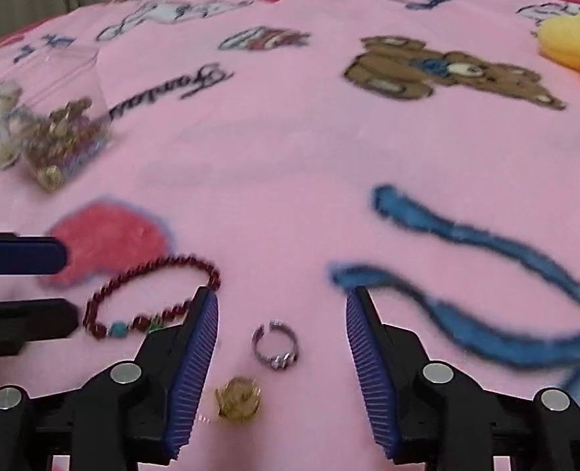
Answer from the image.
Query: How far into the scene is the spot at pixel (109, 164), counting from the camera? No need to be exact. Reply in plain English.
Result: Depth: 27cm.
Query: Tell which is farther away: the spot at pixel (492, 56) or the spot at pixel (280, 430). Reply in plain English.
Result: That's the spot at pixel (492, 56).
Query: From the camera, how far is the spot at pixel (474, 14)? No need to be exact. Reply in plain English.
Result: 54cm or so.
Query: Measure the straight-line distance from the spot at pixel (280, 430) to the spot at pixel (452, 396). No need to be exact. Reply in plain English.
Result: Just about 9cm.
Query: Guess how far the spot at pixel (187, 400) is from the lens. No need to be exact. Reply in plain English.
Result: It's roughly 9cm from the lens.
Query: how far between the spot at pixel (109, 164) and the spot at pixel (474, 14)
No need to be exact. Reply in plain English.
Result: About 59cm.
